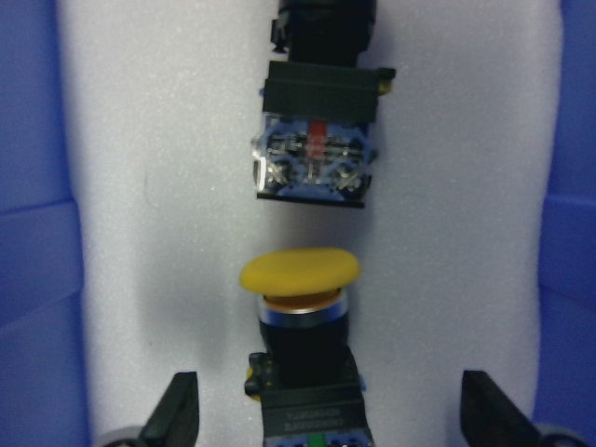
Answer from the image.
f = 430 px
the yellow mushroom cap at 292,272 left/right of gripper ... Left.
